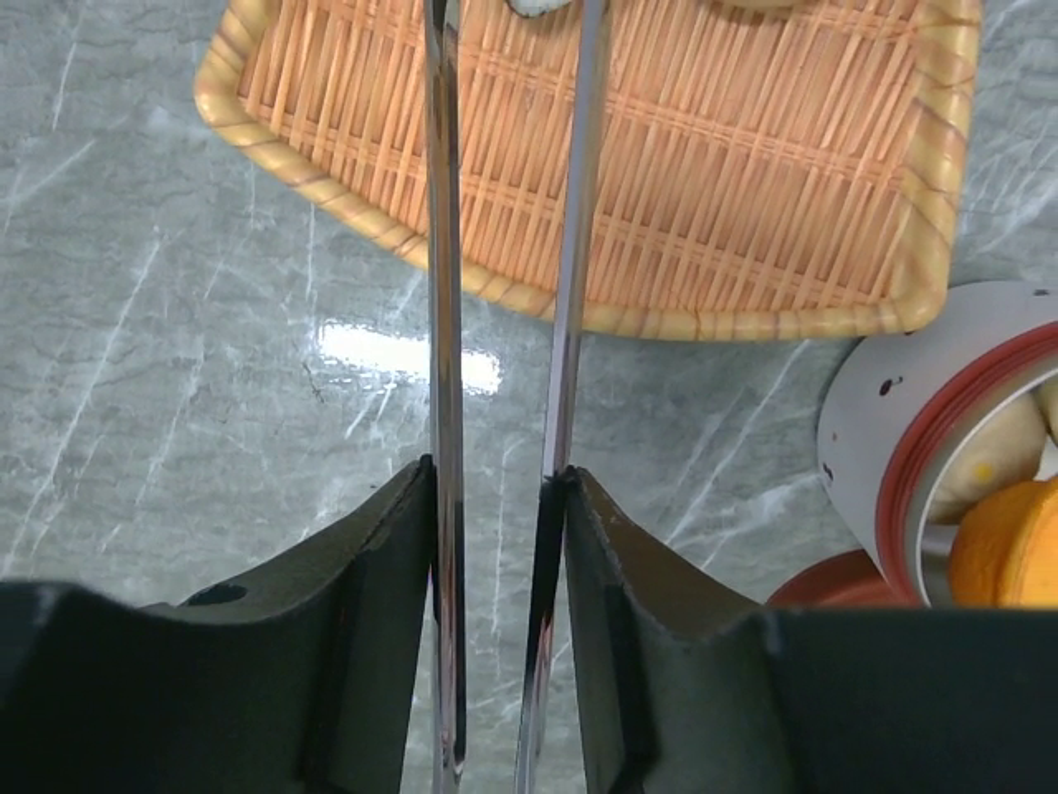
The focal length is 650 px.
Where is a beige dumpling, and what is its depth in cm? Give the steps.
Pixel: (1000, 455)
Edges: (939, 521), (1041, 418)
Apparent size = √((1041 − 939)² + (521 − 418)²) = 145 px
Actual size ≈ 4.5 cm
Depth = focal length × actual size / apparent size = 650 × 4.5 / 145 = 20.2 cm
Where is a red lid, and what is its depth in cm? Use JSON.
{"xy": [847, 579], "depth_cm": 26.3}
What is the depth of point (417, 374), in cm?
25.7
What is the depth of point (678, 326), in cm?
21.8
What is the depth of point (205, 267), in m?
0.247
